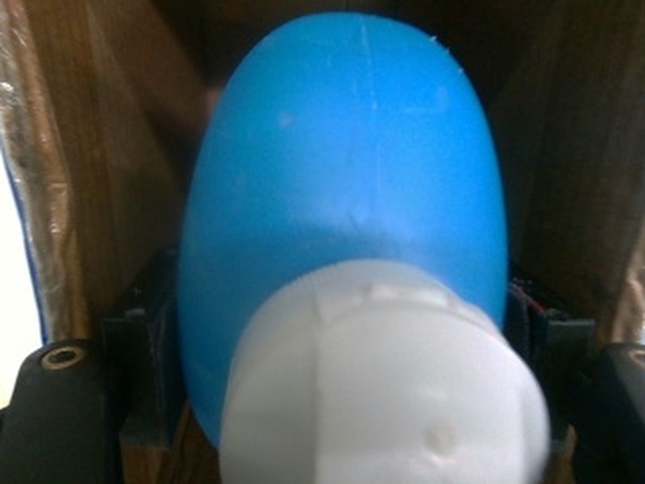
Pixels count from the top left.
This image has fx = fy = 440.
| white cap in view | 1 |
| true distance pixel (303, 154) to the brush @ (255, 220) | Brush not found |
| Euclidean distance pixel (285, 174) to pixel (146, 337) | 3.6 cm |
| blue bottle in frame | 1 |
